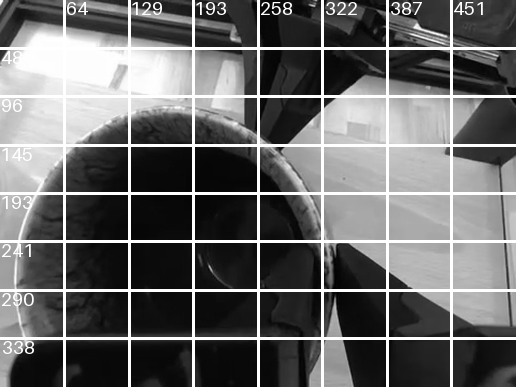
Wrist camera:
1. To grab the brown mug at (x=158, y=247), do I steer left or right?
left
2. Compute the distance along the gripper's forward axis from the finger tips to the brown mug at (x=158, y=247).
4.0 cm
